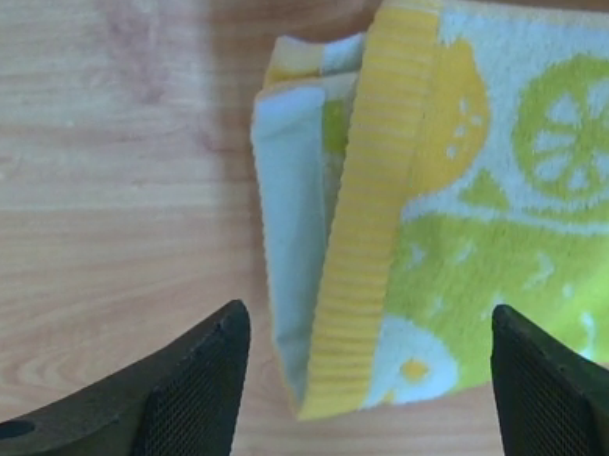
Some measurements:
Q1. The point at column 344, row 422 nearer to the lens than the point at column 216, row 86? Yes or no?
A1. no

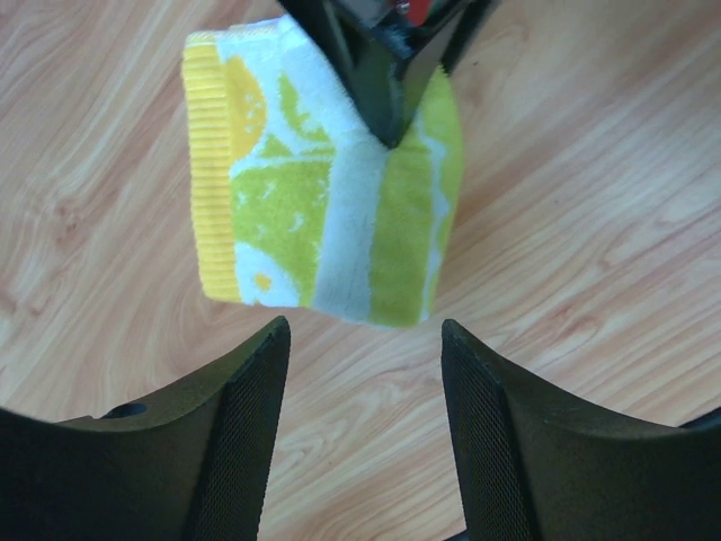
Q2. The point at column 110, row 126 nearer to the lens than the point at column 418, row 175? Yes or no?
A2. no

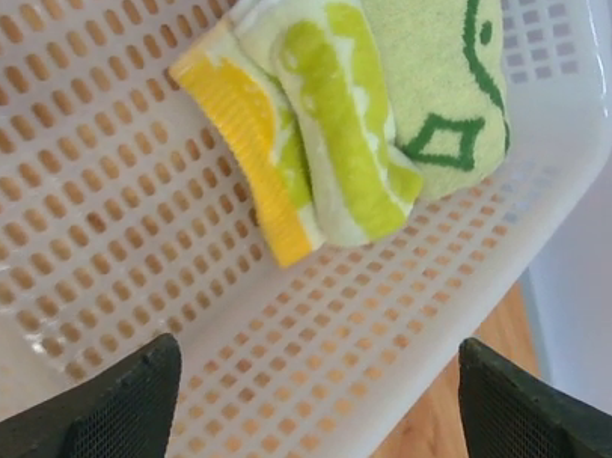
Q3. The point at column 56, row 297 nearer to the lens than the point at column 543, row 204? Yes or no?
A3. yes

